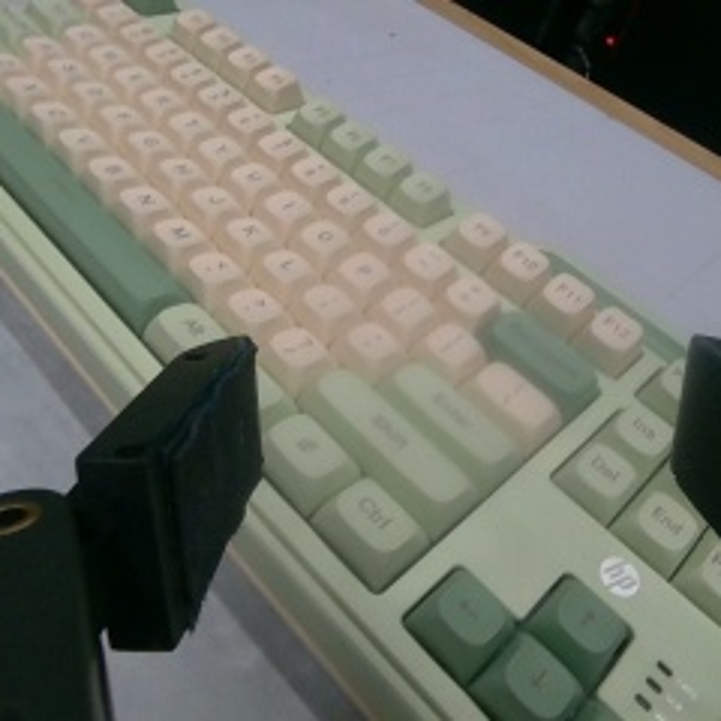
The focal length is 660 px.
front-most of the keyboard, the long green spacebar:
The keyboard
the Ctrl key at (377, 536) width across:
0.8 inches
